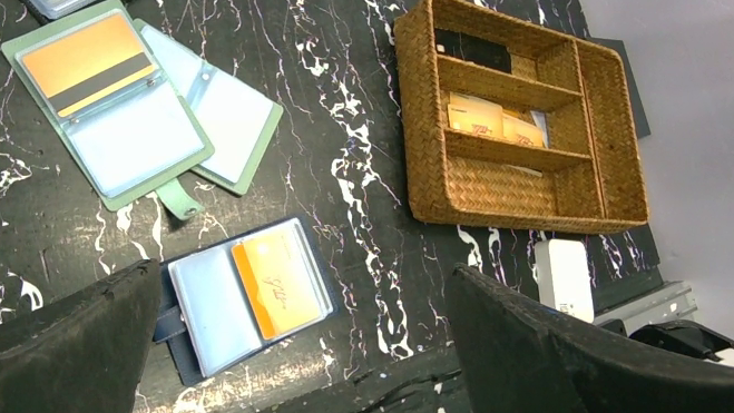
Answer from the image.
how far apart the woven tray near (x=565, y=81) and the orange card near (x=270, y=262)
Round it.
Roughly 48 centimeters

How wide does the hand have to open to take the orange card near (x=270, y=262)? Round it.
Roughly 6 centimeters

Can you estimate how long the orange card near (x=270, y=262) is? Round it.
Roughly 9 centimeters

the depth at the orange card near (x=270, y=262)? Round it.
Roughly 43 centimeters

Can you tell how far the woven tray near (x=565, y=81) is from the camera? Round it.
Roughly 64 centimeters

